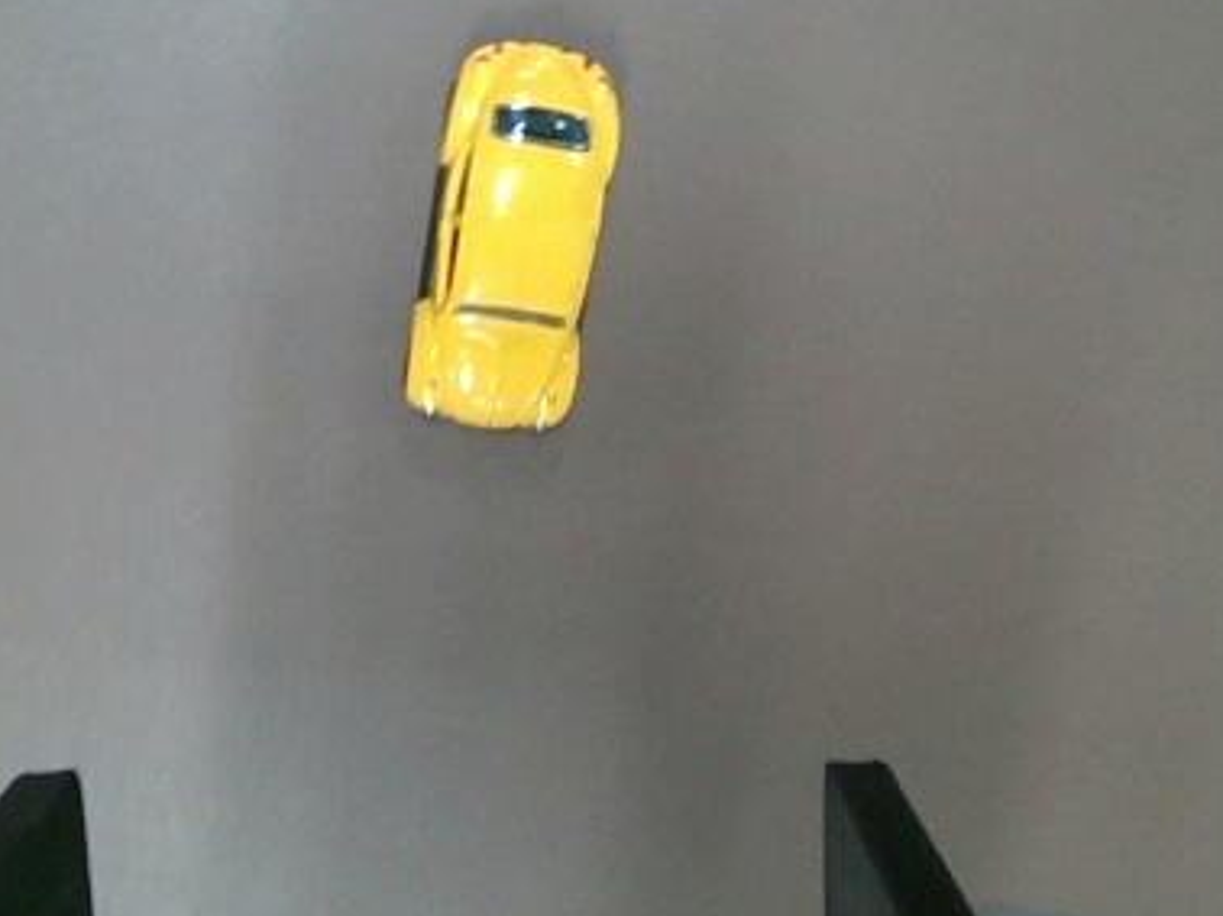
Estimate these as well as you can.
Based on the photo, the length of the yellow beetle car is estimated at 105 mm.
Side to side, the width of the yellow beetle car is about 44 mm.
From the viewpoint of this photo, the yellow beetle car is 327 mm away.
